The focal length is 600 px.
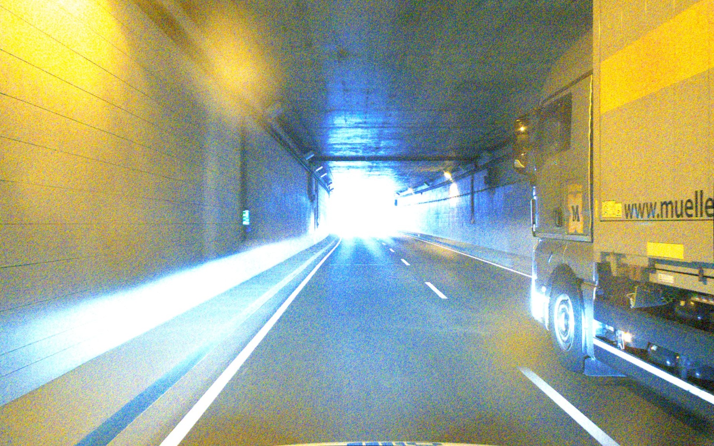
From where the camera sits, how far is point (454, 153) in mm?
29841

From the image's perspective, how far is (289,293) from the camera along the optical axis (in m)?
12.9

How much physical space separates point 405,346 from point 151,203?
3.61m

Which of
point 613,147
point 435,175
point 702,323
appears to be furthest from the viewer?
point 435,175

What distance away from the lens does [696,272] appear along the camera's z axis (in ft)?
13.5

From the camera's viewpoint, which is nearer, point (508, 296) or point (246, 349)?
point (246, 349)

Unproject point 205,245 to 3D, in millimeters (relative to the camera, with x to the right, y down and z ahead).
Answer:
(-2653, 424, 10087)

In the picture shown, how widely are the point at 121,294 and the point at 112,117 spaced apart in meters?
1.82

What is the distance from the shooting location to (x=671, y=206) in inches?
168

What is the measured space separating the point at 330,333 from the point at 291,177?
15.4m

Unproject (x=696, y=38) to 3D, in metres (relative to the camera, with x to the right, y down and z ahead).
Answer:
(2.21, -1.14, 3.98)

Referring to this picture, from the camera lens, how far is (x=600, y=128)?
17.9ft

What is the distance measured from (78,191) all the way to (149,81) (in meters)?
2.37

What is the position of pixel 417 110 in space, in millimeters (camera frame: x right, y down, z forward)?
(1632, -3114, 17970)

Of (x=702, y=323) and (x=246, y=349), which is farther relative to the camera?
(x=246, y=349)

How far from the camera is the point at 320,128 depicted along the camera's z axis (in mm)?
21324

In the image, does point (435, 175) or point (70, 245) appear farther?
point (435, 175)

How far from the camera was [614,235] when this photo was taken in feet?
17.0

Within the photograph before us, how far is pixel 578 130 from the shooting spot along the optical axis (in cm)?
612

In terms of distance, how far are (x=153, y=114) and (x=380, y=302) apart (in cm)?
567

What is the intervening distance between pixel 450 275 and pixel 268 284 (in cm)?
592

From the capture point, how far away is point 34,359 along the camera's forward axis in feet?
15.6

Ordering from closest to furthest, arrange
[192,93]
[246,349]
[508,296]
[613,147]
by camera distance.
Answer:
[613,147] → [246,349] → [192,93] → [508,296]
